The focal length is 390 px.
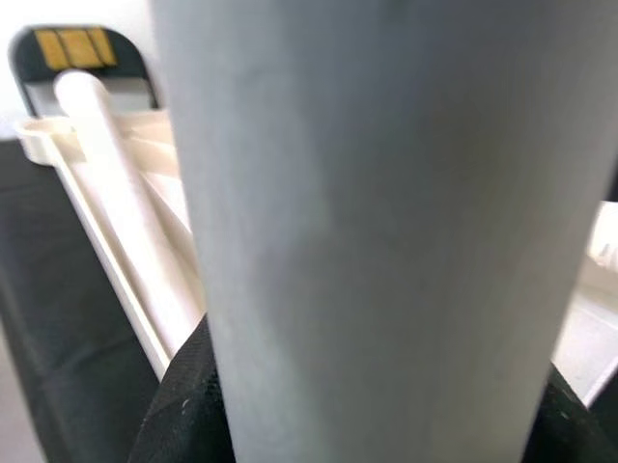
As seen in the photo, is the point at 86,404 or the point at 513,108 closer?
the point at 513,108

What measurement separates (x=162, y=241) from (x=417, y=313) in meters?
0.206

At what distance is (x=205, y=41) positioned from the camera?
0.045m

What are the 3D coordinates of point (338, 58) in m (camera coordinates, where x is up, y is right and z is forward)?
(0.017, 0.003, 0.041)

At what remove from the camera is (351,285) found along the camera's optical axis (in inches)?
1.91

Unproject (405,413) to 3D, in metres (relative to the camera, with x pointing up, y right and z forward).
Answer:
(-0.027, 0.014, 0.055)

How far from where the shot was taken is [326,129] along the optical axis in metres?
0.043

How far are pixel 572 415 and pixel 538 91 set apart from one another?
0.052 m

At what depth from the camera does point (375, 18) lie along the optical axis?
3.9cm

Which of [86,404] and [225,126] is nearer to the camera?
[225,126]

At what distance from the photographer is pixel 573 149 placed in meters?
0.045

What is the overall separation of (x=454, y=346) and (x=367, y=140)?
30 millimetres

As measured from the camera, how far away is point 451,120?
0.041 meters

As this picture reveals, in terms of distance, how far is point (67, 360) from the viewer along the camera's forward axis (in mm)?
192

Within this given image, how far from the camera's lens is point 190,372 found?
0.064m

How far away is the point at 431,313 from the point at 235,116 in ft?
0.112

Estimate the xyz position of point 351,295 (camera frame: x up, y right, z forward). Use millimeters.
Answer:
(-9, 5, 49)

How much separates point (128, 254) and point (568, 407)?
0.686 ft

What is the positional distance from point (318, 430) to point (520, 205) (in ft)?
0.138

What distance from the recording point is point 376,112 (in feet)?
0.135

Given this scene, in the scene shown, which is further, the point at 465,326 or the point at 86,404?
the point at 86,404
